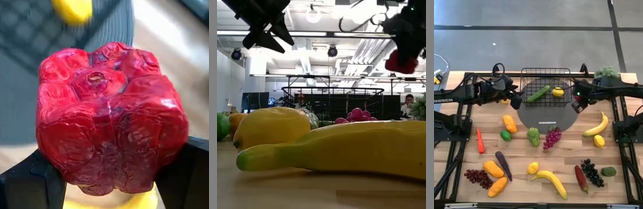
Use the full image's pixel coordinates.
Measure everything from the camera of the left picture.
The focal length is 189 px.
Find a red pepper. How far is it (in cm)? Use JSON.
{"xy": [111, 117], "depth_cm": 6.5}
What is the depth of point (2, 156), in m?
0.28
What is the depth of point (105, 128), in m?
0.07
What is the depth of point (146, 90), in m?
0.07
